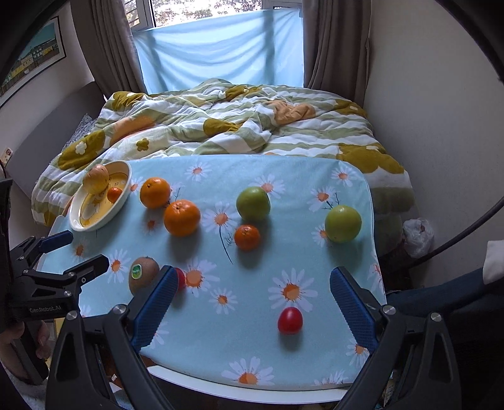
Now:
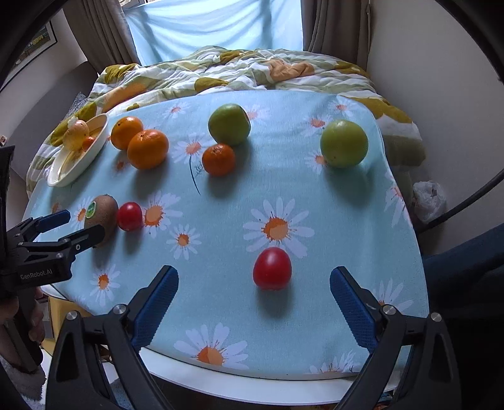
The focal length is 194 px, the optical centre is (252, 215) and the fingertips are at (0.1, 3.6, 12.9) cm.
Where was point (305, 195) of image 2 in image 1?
[311, 265]
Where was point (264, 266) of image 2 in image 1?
[285, 320]
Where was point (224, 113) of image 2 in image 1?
[251, 199]
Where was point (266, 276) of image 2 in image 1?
[287, 326]
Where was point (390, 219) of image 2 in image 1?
[370, 286]
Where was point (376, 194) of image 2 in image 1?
[363, 264]
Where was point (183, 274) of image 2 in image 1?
[225, 324]
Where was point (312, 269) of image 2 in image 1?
[316, 318]
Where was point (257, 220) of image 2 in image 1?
[277, 286]
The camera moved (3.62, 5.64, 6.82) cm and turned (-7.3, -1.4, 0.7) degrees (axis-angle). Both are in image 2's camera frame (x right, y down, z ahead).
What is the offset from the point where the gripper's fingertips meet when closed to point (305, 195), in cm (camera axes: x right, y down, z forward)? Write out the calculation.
In image 1: (311, 265)
Lens distortion: too large to triangulate
Estimated depth ≈ 19.1 cm
Right of the camera = (x − centre x) × depth / focal length = (305 − 252) × 19.1 / 194 = 5.2 cm
Down from the camera = (y − centre y) × depth / focal length = (195 − 215) × 19.1 / 194 = -2.0 cm
Offset = (right, down, depth) − fingertips = (5.2, -2.0, 19.1) − (0.1, 3.6, 12.9) = (5.1, -5.6, 6.2) cm
Between the fingers? no
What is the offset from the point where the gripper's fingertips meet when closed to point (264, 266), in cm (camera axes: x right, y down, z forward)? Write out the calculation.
In image 1: (285, 320)
Lens distortion: too large to triangulate
Estimated depth ≈ 14.0 cm
Right of the camera = (x − centre x) × depth / focal length = (264 − 252) × 14.0 / 194 = 0.9 cm
Down from the camera = (y − centre y) × depth / focal length = (266 − 215) × 14.0 / 194 = 3.7 cm
Offset = (right, down, depth) − fingertips = (0.9, 3.7, 14.0) − (0.1, 3.6, 12.9) = (0.8, 0.1, 1.1) cm
Between the fingers? maybe
